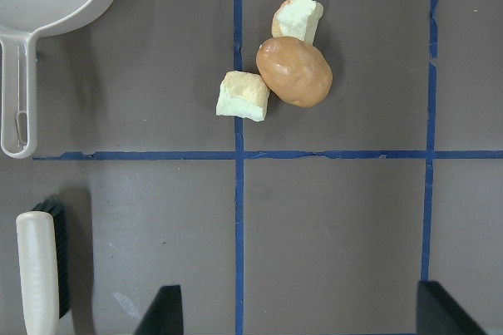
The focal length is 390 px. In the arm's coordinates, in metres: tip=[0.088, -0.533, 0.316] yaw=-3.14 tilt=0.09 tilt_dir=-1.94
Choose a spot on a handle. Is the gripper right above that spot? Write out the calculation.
Handle: pixel (19, 69)
Spot straight below the gripper: (269, 194)
Error right in the picture ≈ -0.261 m
Error up in the picture ≈ 0.145 m
Picture right, in the arm's axes = (cos(yaw), sin(yaw)) = (cos(-3.14), sin(-3.14)) = (-1.000, -0.002)
Picture up, in the arm's axes = (-sin(yaw), cos(yaw)) = (0.002, -1.000)
Move = error right · picture right + error up · picture up = -0.261 · (-1.000, -0.002) + 0.145 · (0.002, -1.000) = (0.261, -0.144) m
Target = tip + move = (0.088, -0.533) + (0.261, -0.144) = (0.349, -0.677) m
Length of the move = √(0.261² + (-0.144)²) = 0.298 m
Lined up (within 0.02 m)? 0.298 ≥ 0.02, so no
